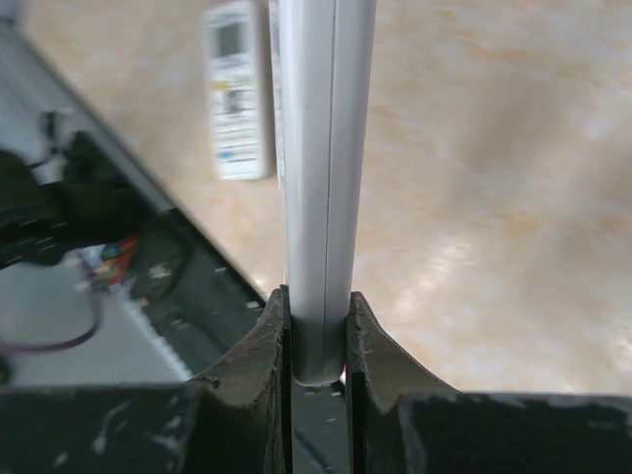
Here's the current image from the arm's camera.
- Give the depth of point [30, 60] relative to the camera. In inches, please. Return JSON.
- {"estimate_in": 19.6}
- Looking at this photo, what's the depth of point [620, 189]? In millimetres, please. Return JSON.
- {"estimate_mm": 226}
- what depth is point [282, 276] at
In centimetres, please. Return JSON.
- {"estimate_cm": 35.6}
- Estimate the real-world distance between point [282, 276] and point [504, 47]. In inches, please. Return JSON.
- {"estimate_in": 9.0}
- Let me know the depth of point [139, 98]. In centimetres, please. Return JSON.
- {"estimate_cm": 41.7}
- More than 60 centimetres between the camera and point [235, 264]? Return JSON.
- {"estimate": false}
